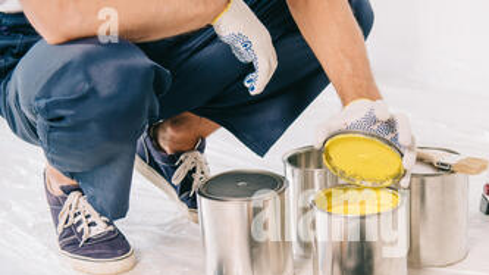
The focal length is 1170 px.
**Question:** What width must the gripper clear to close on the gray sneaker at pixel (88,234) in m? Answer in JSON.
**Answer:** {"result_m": 0.11}

